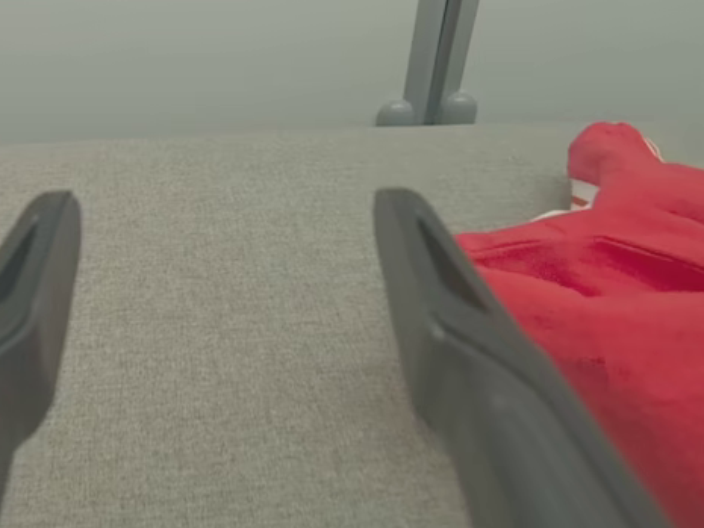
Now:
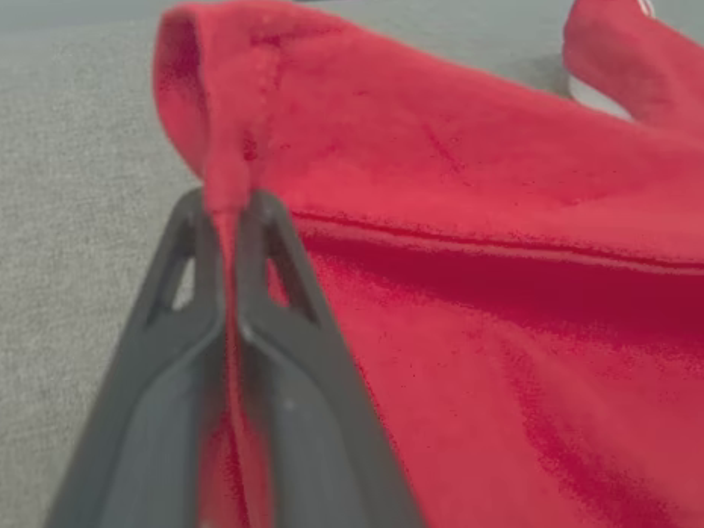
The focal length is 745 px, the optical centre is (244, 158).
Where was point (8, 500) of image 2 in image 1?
[87, 426]
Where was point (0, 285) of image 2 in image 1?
[99, 294]
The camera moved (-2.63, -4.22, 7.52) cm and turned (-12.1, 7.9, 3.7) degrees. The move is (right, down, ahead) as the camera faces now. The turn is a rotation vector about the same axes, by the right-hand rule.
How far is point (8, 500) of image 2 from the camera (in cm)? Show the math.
In image 1: (87, 426)
Lens distortion: small
Corrected for the turn = (87, 426) rotated by (12.1, -7.9, -3.7) degrees = (0, 277)
Parallax in y = 277 - 500 = -223 px
Pixels from centre = 277 - 158 = 119 px
Depth = (focal length * move down - pixels from centre * move ahead) / parallax = (745 * (-4.22) - 119 * 7.52) / (-223) = (-3143.9 - 894.88) / (-223) = -4038.78 / (-223) = 18.1 cm
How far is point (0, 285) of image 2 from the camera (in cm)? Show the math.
In image 1: (99, 294)
Lens distortion: small
Corrected for the turn = (99, 294) rotated by (12.1, -7.9, -3.7) degrees = (-4, 150)
Parallax in y = 150 - 285 = -135 px
Pixels from centre = 150 - 158 = -8 px
Depth = (focal length * move down - pixels from centre * move ahead) / parallax = (745 * (-4.22) - (-8) * 7.52) / (-135) = (-3143.9 - (-60.16)) / (-135) = -3083.74 / (-135) = 22.8 cm
